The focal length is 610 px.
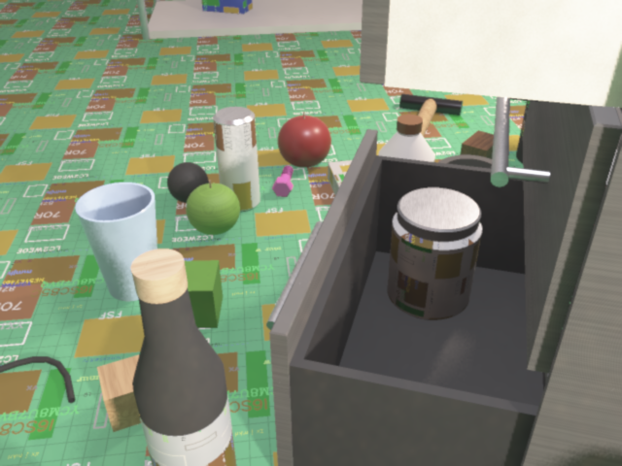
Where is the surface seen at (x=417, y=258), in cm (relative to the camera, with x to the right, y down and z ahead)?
(10.3, 2.5, 58.8)

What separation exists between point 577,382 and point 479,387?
0.737ft

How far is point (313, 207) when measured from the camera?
83.6cm

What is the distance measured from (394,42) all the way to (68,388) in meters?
0.454

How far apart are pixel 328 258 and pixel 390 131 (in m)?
0.587

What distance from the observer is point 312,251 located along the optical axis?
472 millimetres

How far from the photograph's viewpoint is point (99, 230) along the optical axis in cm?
61.0

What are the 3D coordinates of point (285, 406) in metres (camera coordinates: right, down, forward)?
(-0.019, 0.125, 0.436)

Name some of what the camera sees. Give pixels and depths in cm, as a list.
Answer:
- bottle (178, 372): 37.1 cm
- block (120, 392): 51.4 cm
- ball (186, 180): 81.0 cm
- jar (433, 252): 57.7 cm

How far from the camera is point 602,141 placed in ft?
0.893

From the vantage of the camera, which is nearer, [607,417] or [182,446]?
[607,417]

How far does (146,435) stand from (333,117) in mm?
776

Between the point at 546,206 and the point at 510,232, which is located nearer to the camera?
the point at 546,206

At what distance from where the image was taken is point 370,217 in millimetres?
644

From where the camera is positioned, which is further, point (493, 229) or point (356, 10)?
point (356, 10)

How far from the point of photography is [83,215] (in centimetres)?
63.8

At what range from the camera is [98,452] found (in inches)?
20.21

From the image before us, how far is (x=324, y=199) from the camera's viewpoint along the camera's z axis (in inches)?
33.58
